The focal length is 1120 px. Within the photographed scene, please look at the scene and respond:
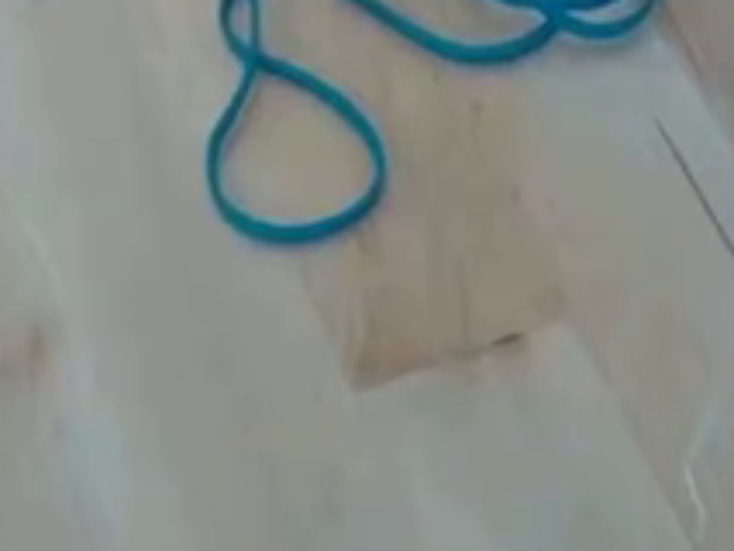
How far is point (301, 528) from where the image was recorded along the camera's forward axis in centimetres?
19.4

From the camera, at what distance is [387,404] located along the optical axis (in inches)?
8.09

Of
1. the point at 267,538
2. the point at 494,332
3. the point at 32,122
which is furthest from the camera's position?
the point at 32,122

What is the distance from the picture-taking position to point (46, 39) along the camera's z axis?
24.7 cm

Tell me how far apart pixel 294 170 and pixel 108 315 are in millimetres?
48

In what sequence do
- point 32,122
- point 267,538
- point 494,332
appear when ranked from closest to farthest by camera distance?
point 267,538 → point 494,332 → point 32,122

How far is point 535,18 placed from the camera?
249 mm

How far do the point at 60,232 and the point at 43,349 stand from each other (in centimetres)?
2.6

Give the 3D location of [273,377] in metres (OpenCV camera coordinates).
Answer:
(-0.018, 0.019, 0.208)

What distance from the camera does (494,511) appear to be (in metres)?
0.196

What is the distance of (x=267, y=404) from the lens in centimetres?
20.5

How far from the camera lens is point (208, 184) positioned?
0.227 m

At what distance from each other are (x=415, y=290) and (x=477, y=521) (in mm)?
47

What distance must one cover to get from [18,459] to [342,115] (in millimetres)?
96

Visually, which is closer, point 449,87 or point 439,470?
point 439,470

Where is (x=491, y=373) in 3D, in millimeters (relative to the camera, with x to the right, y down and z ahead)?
(22, 18, 209)

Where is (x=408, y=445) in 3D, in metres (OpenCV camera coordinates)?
(0.007, 0.031, 0.201)

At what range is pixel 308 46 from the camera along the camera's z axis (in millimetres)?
246

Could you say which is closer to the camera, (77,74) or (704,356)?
(704,356)

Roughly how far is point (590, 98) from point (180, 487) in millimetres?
115

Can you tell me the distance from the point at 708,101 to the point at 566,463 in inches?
3.31

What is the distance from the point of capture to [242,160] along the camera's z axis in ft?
0.760

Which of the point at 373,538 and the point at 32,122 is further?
the point at 32,122
